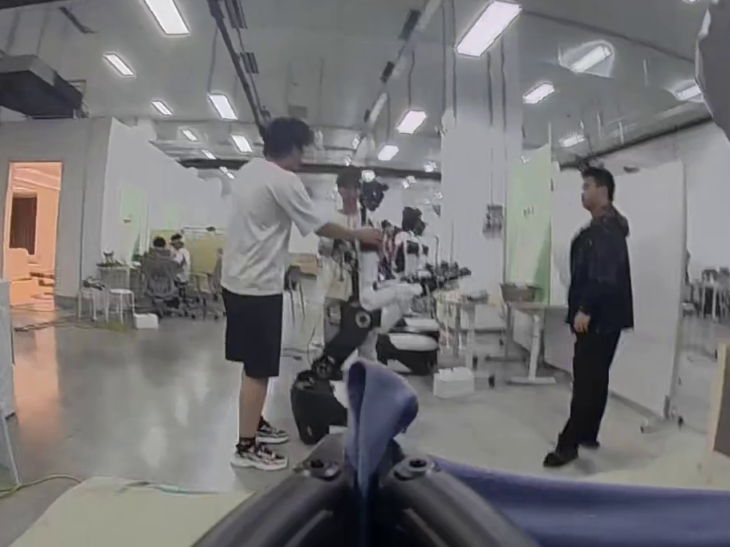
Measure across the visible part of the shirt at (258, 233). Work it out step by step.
True size ≈ 67.7 cm
Edge pixels: (222, 286), (297, 176)
Size in the image = sqrt((297 - 222)^2 + (286 - 176)^2) = 133 px
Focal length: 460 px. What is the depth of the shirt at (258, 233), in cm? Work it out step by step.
Depth = focal length * true size / size in the image = 460 * 67.7 / 133 = 234.2 cm
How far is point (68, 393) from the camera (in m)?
2.812
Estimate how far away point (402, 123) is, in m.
7.861
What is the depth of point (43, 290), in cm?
629.3
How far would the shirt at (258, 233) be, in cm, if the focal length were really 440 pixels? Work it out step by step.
Depth = focal length * true size / size in the image = 440 * 67.7 / 133 = 224.0 cm
